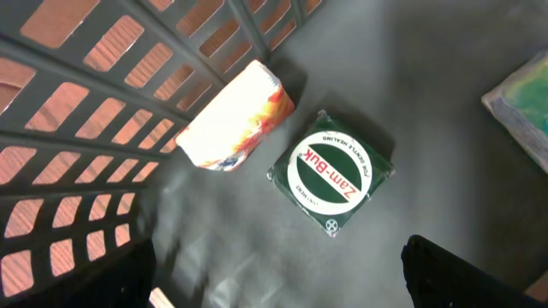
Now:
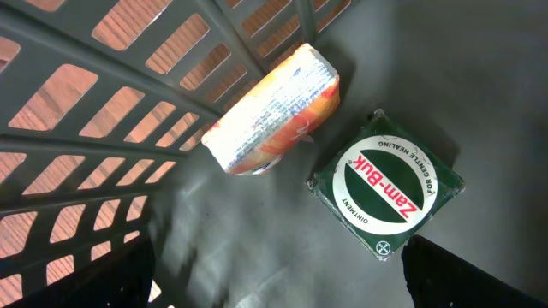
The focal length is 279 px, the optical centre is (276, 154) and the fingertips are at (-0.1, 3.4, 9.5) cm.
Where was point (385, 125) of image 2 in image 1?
[327, 122]
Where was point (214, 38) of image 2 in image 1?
[178, 60]
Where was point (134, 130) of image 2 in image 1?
[119, 133]
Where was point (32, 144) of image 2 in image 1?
[41, 142]
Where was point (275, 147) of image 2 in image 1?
[235, 144]
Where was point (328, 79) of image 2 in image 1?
[272, 87]
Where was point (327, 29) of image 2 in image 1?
[281, 47]
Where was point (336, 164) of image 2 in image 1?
[290, 157]
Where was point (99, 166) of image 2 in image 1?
[92, 163]
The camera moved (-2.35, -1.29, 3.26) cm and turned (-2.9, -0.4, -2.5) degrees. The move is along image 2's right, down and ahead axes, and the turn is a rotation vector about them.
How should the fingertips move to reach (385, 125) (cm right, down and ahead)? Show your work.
Same point in image 1: (327, 122)
Lens distortion: small
Corrected for the turn = (327, 122) rotated by (2.9, 0.4, 2.5) degrees = (331, 110)
Disparity in x = 331 - 385 = -54 px
Pixels from centre = 331 - 276 = 55 px
Depth = (focal length * move right - pixels from centre * move ahead) / disparity = (279 * (-2.35) - 55 * 3.26) / (-54) = (-655.65 - 179.3) / (-54) = -834.95 / (-54) = 15.5 cm
Right of the camera = (x - centre x) * depth / focal length = (385 - 276) * 15.5 / 279 = 6.1 cm
Down from the camera = (y - centre y) * depth / focal length = (125 - 154) * 15.5 / 279 = -1.6 cm
From the fingertips = (right, down, depth) - fingertips = (6.1, -1.6, 15.5) - (-0.1, 3.4, 9.5) = (6.2, -5.0, 6.0) cm
If I closed now, would that point be between the fingertips? no
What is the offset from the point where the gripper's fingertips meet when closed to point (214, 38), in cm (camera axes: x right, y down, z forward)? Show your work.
Same point in image 1: (178, 60)
Lens distortion: small
Corrected for the turn = (178, 60) rotated by (2.9, 0.4, 2.5) degrees = (183, 40)
Disparity in x = 183 - 214 = -31 px
Pixels from centre = 183 - 276 = -93 px
Depth = (focal length * move right - pixels from centre * move ahead) / disparity = (279 * (-2.35) - (-93) * 3.26) / (-31) = (-655.65 - (-303.18)) / (-31) = -352.47 / (-31) = 11.4 cm
Right of the camera = (x - centre x) * depth / focal length = (214 - 276) * 11.4 / 279 = -2.5 cm
Down from the camera = (y - centre y) * depth / focal length = (38 - 154) * 11.4 / 279 = -4.7 cm
From the fingertips = (right, down, depth) - fingertips = (-2.5, -4.7, 11.4) - (-0.1, 3.4, 9.5) = (-2.4, -8.1, 1.9) cm
If I closed now, would that point be between the fingertips? no
